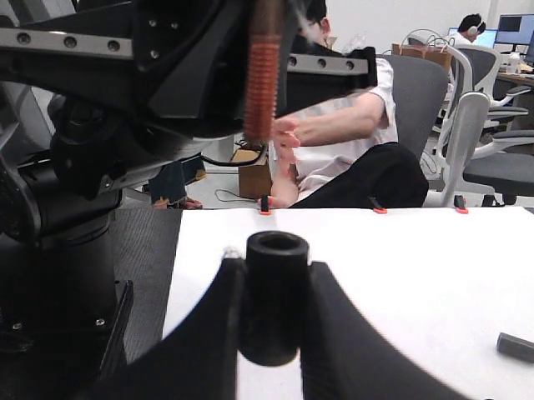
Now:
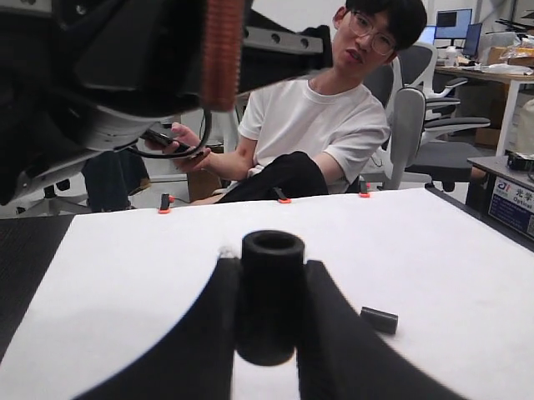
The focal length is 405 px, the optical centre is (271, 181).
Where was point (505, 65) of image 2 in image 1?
out of view
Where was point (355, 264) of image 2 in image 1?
[474, 285]
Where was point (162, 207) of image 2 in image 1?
[262, 209]
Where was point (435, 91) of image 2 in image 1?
[495, 98]
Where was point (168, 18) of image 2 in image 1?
moved
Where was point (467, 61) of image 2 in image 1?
[530, 68]
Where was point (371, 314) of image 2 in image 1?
[510, 342]
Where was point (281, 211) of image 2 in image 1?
[377, 220]
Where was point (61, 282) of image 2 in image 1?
[191, 276]
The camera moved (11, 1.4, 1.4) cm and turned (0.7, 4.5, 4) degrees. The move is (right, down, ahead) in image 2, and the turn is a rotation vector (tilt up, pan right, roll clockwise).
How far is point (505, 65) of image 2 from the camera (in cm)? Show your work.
Match in image 1: out of view, so can't triangulate
Estimated depth ≈ 307.8 cm
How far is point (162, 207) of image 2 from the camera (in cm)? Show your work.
Match in image 1: (262, 209)
Lens distortion: small
Corrected for the turn = (262, 209) rotated by (-0.7, -4.5, -4) degrees = (232, 216)
Parallax in x = 232 - 162 = 70 px
Pixels from centre = 232 - 271 = -39 px
Depth = (focal length * move right - pixels from centre * move ahead) / parallax = (405 * 11 - (-39) * 1.4) / 70 = (4455 - (-54.6)) / 70 = 4509.6 / 70 = 64.4 cm
